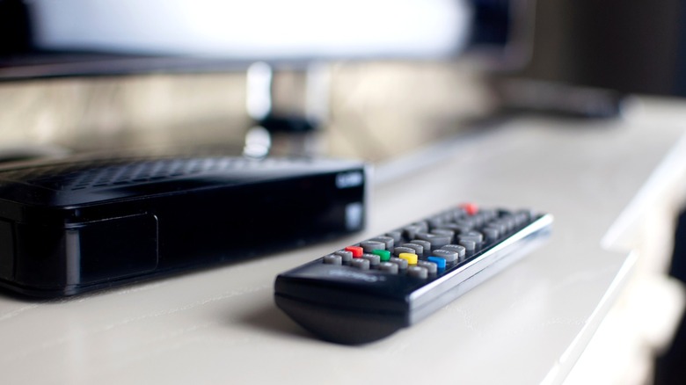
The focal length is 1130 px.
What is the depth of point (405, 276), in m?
0.429
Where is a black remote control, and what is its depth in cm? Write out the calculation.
Location: (406, 272)
Edges: (290, 315), (551, 217)
Span in pixels = √((551 − 290)² + (315 − 217)²) = 279 px
True span ≈ 10.8 cm
Distance from the camera = focal length × true span / span in pixels = 1130 × 10.8 / 279 = 43.7 cm
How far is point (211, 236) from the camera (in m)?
0.488
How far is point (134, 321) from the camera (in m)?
0.436
